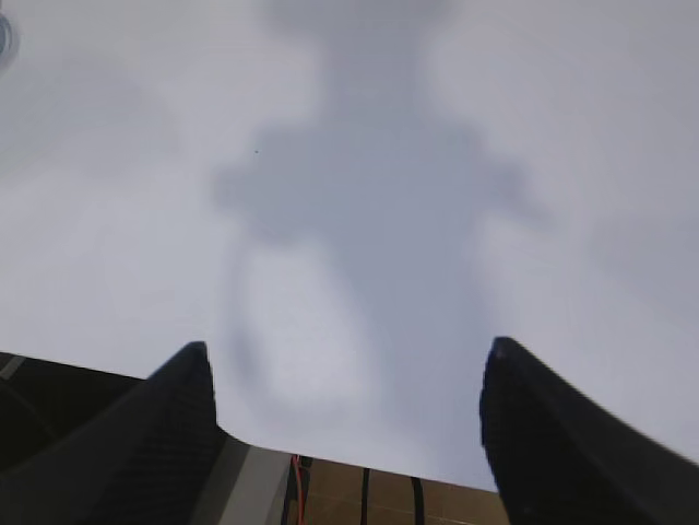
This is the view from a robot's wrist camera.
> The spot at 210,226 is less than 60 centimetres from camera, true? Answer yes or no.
Yes
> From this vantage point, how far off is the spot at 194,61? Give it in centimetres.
About 28.5 centimetres
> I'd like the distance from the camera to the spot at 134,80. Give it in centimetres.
About 28.4 centimetres
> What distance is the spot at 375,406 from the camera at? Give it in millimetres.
About 293 millimetres
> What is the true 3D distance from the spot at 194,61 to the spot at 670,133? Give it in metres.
About 0.258 metres
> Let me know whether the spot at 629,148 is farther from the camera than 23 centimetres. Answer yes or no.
Yes
